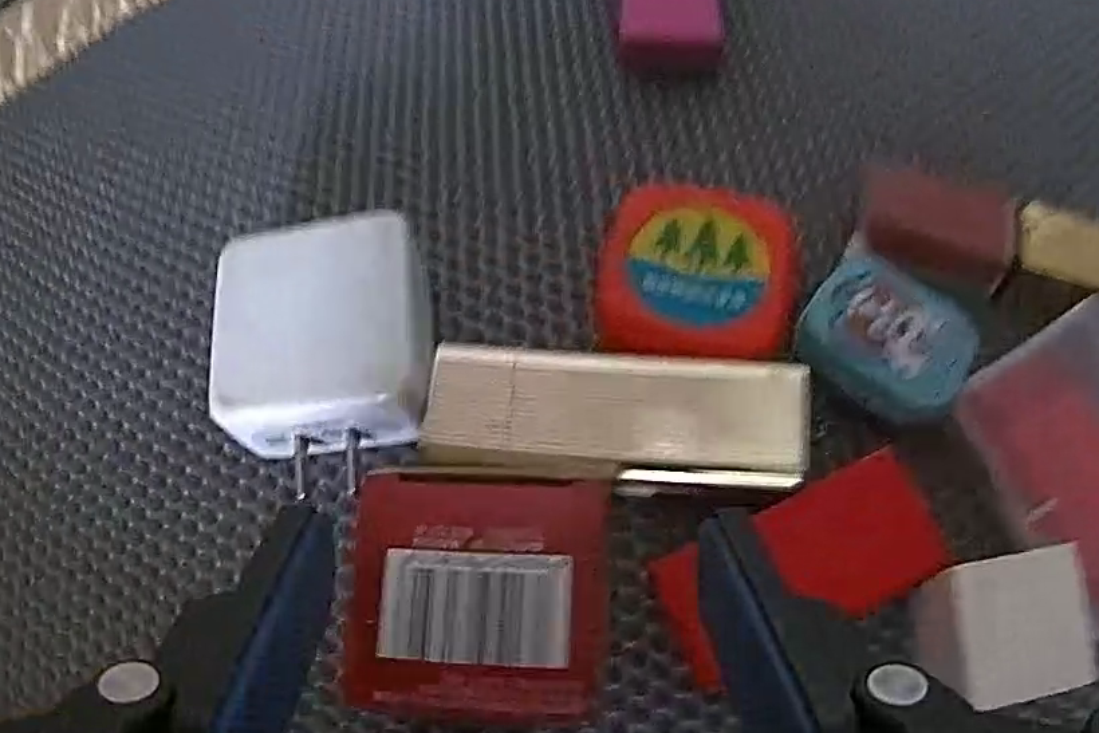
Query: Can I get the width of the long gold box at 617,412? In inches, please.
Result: I'd put it at 1.1 inches.
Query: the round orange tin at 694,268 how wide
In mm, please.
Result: That'd be about 48 millimetres.
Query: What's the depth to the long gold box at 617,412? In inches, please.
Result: 6.8 inches.
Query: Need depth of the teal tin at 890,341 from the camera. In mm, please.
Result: It's roughly 173 millimetres from the lens.
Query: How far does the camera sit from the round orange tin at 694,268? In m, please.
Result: About 0.189 metres.
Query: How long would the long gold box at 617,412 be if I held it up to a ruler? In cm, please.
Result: It measures roughly 8.2 centimetres.
